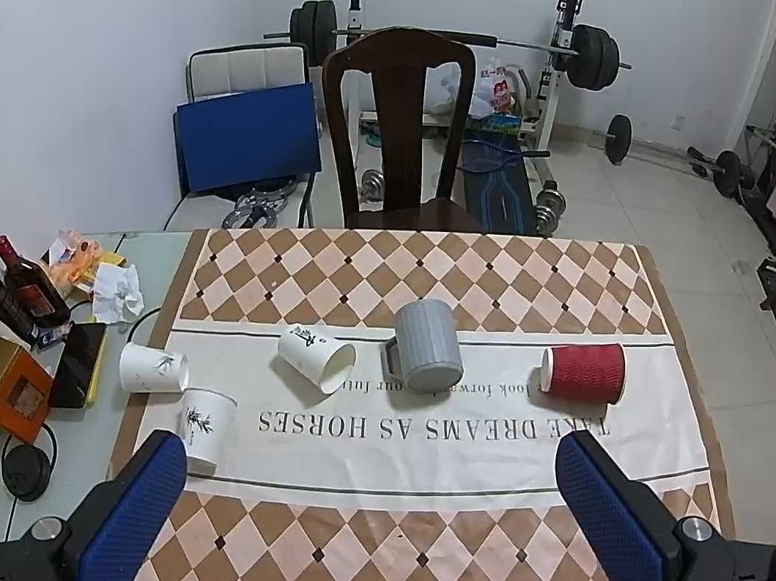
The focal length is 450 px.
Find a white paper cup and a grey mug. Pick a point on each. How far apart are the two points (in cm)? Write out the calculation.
White paper cup: pixel (315, 357), depth ~ 56.6 cm
Grey mug: pixel (428, 345), depth ~ 56.6 cm
Gap in the image plane ~ 14.4 cm
Depth gap = 56.6 - 56.6 = 0.0 cm
Distance = sqrt(gap in the image plane**2 + depth gap**2) = sqrt(14.4**2 + 0.0**2) = 14.4 cm
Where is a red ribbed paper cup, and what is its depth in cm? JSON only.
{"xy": [582, 375], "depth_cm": 54.3}
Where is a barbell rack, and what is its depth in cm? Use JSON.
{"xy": [571, 51], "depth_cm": 170.5}
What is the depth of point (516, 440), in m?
0.55
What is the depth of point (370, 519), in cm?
49.3
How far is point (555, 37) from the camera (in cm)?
177.1
